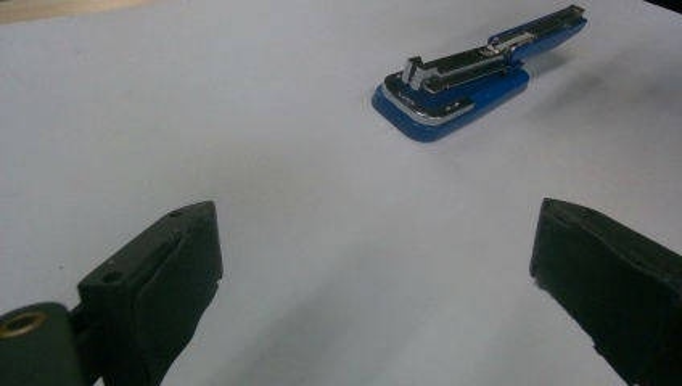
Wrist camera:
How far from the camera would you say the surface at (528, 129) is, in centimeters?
That's 25 cm.
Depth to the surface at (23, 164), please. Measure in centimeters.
About 18 cm.
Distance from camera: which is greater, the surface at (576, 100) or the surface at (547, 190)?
The surface at (576, 100) is further away.
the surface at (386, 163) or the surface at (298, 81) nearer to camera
the surface at (386, 163)
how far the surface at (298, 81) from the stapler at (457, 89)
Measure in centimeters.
roughly 11 cm
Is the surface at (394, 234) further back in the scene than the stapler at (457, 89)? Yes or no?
no
